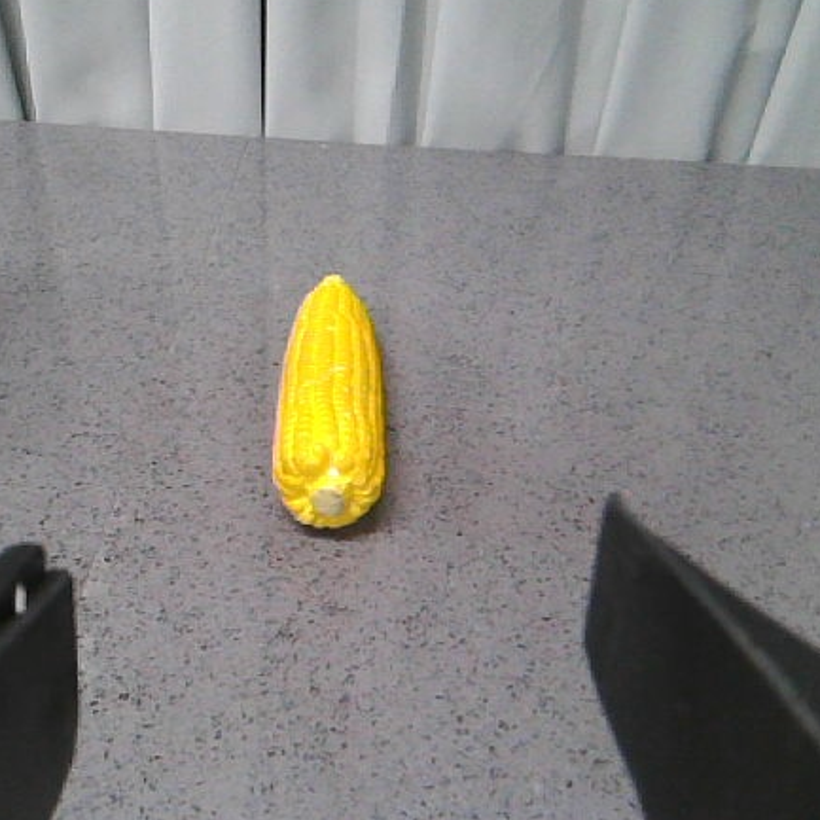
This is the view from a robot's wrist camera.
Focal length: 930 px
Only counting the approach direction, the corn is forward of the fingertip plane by 250 mm.
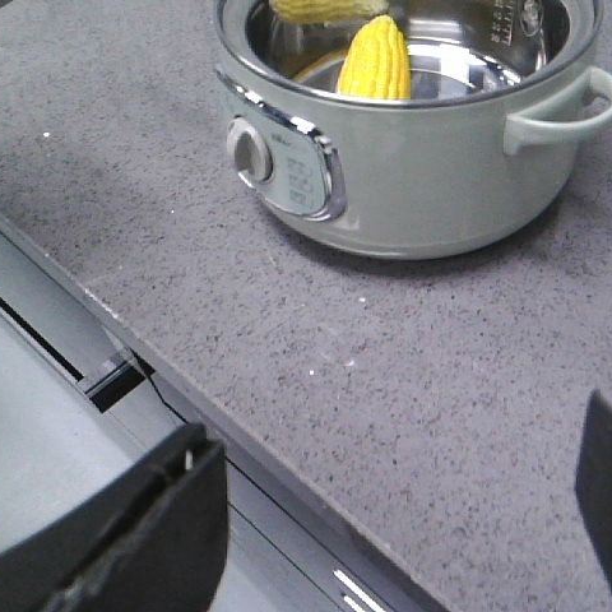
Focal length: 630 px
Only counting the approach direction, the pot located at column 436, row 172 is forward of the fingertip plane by 250 mm.
